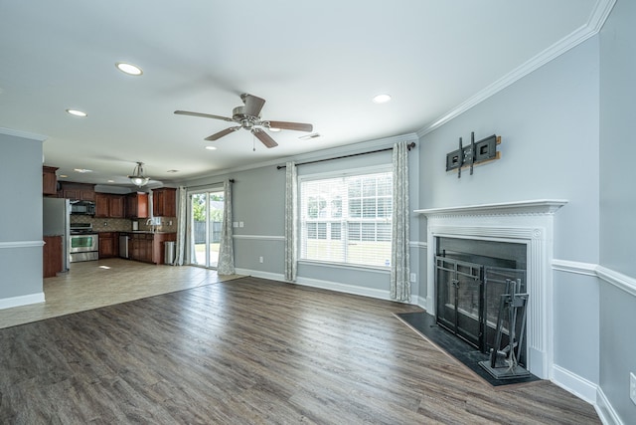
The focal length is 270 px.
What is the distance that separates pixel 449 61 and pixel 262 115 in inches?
81.4

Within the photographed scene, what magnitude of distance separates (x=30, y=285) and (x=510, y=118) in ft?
22.0

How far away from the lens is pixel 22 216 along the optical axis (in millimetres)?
4117

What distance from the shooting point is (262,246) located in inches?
241

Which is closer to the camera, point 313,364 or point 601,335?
point 601,335

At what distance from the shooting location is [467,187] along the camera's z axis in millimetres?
3115

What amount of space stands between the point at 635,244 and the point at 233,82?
3046 mm

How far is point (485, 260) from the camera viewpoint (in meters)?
2.77

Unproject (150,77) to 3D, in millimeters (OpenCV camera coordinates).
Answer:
(-1522, -1228, 2486)

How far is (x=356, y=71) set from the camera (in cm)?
242

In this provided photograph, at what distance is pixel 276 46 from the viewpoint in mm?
2053

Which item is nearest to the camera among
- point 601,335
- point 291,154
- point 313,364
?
point 601,335

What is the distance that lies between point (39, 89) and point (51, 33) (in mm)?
1205

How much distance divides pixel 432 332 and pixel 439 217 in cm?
137

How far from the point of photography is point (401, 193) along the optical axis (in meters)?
4.18

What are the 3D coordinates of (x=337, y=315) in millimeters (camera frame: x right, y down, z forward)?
(264, 1393, 3723)

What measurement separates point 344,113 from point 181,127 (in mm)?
2293

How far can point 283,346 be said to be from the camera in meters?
2.80

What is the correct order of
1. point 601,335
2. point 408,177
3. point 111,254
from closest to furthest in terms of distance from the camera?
1. point 601,335
2. point 408,177
3. point 111,254

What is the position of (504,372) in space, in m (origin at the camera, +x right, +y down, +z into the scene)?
(1.53, 1.31, 2.24)

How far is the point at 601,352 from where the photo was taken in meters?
1.84

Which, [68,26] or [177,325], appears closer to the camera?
[68,26]
